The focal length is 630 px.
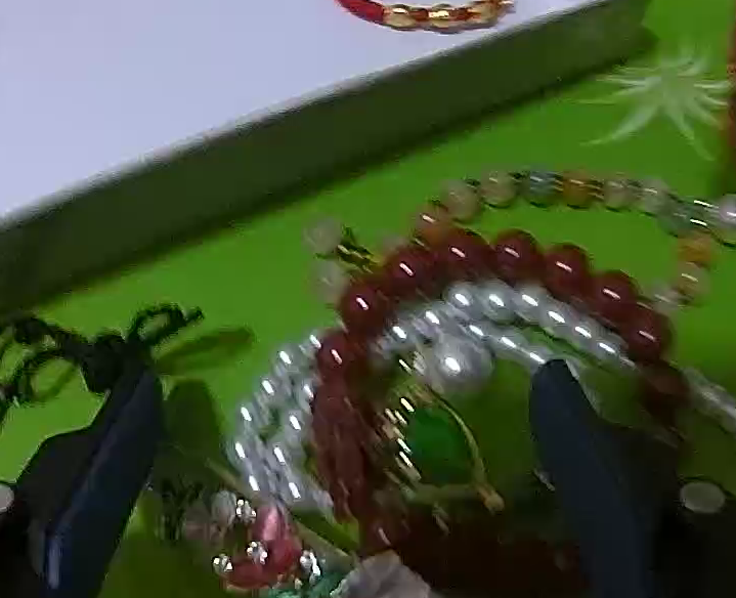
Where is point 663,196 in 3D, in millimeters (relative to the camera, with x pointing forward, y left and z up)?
(157, -81, 26)

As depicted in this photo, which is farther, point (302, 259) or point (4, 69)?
point (4, 69)

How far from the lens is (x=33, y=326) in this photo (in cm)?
13.2

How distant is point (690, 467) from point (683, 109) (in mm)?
118

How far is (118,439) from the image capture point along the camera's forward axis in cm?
8.9

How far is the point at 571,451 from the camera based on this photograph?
95 millimetres

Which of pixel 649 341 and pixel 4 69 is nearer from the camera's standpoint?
pixel 649 341

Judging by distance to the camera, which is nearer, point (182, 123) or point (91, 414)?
point (91, 414)

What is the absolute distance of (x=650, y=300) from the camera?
145 millimetres

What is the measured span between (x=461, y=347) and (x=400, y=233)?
37 millimetres

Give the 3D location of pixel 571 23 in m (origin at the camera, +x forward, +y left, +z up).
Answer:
(0.157, -0.057, 0.075)

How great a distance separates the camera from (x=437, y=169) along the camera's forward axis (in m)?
0.163

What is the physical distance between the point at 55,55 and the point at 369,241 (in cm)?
12.5

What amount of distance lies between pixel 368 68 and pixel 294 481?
0.396 ft

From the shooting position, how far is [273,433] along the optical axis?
0.404 ft

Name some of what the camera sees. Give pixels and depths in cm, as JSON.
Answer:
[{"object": "grey tray", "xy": [167, 197], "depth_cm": 13.2}]

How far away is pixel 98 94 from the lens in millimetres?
170

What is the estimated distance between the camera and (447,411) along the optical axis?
0.125 metres
